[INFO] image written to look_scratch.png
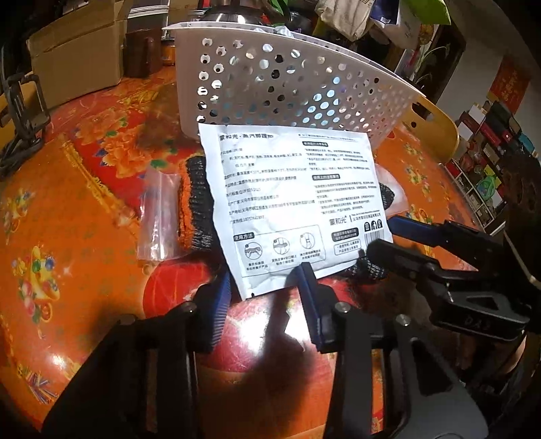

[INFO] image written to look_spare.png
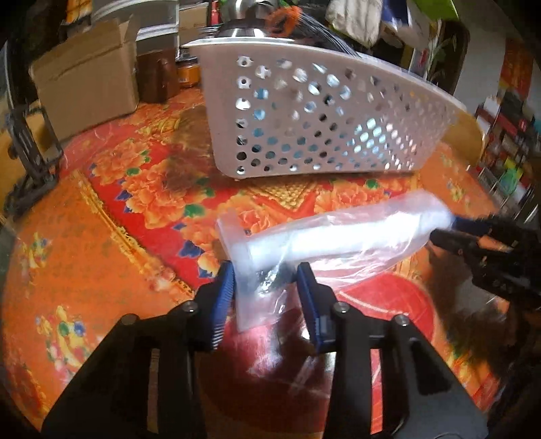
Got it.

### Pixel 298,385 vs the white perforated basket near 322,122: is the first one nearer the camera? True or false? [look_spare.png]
true

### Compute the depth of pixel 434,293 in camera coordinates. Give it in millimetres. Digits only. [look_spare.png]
122

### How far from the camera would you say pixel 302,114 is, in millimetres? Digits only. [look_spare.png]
130

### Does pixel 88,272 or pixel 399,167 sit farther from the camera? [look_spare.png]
pixel 399,167

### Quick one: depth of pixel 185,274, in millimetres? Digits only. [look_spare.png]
133

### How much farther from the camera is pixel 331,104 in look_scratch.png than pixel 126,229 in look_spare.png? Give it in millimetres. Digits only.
26

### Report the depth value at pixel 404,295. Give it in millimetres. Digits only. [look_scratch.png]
144

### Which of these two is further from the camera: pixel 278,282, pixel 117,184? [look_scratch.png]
pixel 117,184

